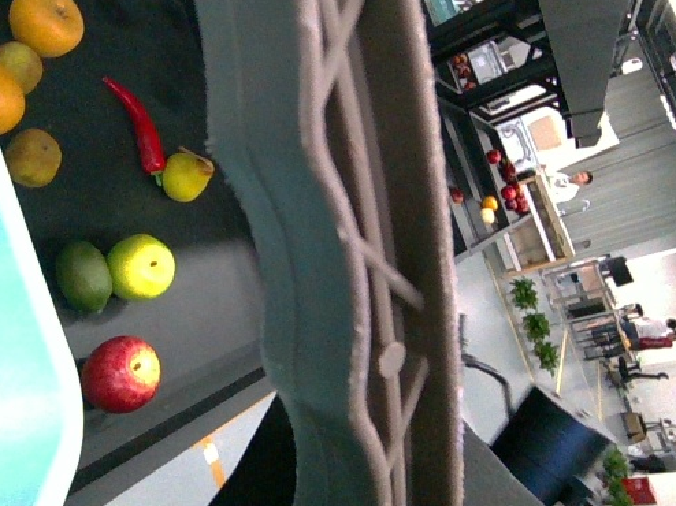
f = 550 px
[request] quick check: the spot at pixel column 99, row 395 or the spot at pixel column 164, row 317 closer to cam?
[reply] The spot at pixel column 99, row 395 is the nearer one.
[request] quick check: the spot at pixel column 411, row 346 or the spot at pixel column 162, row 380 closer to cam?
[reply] The spot at pixel column 411, row 346 is the nearer one.
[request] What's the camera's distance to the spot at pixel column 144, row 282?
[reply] The camera is 596 mm from the spot at pixel column 144, row 282.
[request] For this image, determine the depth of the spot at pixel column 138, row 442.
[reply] Around 576 mm.
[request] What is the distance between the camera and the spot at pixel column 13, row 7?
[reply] Close to 581 mm.
